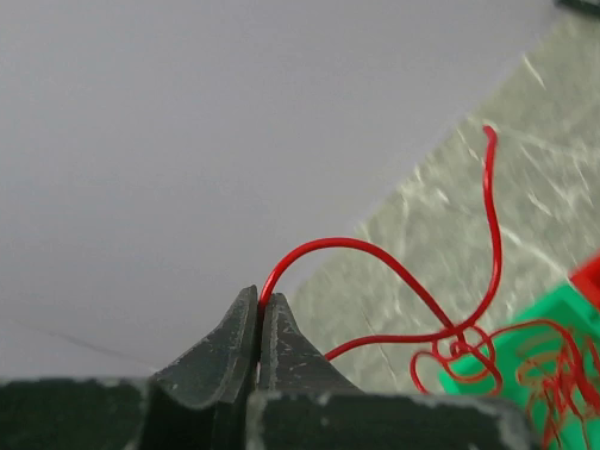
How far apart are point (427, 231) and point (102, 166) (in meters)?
0.38

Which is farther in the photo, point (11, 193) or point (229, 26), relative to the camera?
point (11, 193)

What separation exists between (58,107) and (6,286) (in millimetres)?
252

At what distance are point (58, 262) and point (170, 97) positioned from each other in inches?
10.13

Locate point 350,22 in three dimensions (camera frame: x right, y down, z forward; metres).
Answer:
(0.054, -0.216, 0.507)

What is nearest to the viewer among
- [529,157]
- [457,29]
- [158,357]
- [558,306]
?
[558,306]

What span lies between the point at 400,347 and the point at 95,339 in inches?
17.03

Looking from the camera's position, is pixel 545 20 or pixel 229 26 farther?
pixel 545 20

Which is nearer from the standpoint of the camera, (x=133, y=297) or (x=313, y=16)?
(x=313, y=16)

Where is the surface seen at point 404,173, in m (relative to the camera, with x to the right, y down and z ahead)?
(0.138, -0.068, 0.628)

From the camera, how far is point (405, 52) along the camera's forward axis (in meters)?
0.54

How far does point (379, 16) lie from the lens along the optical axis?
51.1 centimetres

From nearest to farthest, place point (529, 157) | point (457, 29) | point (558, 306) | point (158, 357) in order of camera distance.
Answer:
point (558, 306) < point (529, 157) < point (457, 29) < point (158, 357)

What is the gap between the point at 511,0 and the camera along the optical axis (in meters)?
0.54

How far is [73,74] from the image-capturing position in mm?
462

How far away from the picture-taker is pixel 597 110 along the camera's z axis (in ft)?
1.55

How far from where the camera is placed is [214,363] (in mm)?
86

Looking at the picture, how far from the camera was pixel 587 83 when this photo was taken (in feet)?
1.62

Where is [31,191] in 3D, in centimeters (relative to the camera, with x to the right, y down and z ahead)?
(-30.2, -3.8, 51.4)

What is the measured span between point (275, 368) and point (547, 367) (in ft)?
1.17

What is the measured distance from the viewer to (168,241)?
23.47 inches

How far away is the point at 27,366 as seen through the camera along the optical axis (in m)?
0.57

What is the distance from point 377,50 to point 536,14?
196 mm
